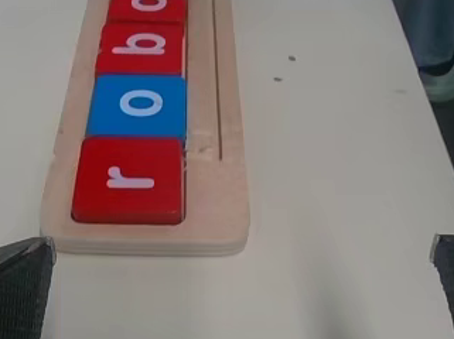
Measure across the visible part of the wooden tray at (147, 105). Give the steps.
Physical span ≈ 6.8 cm
Opposite edges: (64, 105), (239, 105)
Apparent span = 239 - 64 = 175 px
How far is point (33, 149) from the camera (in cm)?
20.8
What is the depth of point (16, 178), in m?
0.199
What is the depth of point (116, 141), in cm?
19.4
